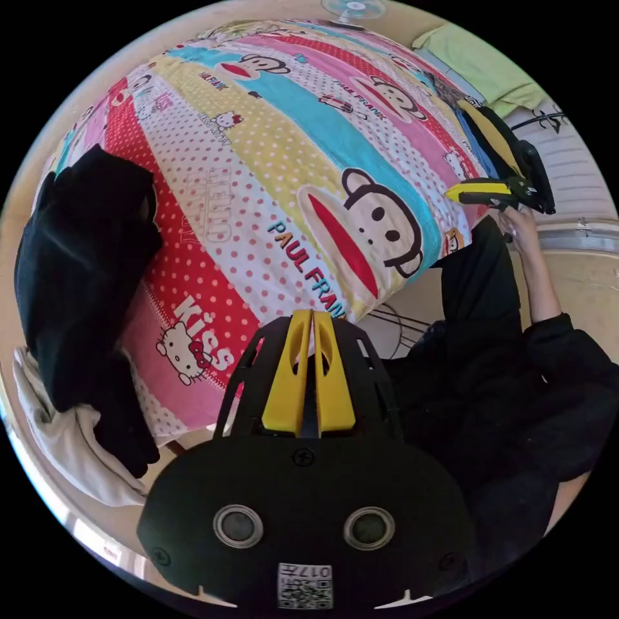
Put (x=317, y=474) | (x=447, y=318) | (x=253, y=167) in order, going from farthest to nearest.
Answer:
(x=447, y=318) > (x=253, y=167) > (x=317, y=474)

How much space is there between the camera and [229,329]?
0.243 meters

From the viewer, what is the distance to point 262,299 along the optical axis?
0.245 metres

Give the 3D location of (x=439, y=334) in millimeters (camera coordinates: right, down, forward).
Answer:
(352, 55, 427)

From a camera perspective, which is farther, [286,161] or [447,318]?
[447,318]

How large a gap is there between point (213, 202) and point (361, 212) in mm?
226

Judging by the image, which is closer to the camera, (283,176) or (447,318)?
(283,176)

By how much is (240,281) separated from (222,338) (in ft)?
0.285

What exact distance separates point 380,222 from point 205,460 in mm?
323

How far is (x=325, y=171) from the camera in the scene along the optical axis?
9.20 inches

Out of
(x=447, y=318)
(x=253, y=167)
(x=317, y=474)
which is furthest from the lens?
(x=447, y=318)

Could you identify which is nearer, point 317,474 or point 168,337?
point 317,474

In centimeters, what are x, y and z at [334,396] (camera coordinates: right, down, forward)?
(1.0, 3.3, 7.0)

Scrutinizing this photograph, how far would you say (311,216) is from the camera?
0.241 meters

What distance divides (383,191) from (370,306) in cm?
19.8

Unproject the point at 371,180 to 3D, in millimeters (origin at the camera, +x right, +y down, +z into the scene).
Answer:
(100, -225, 245)

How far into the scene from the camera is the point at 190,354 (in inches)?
9.51

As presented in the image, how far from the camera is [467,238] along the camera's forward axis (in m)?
0.299

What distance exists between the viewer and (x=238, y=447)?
1.84 inches

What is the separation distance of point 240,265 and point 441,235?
363mm

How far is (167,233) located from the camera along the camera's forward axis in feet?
0.697

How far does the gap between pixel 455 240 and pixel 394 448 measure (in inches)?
17.06

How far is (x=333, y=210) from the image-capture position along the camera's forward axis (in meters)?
0.244
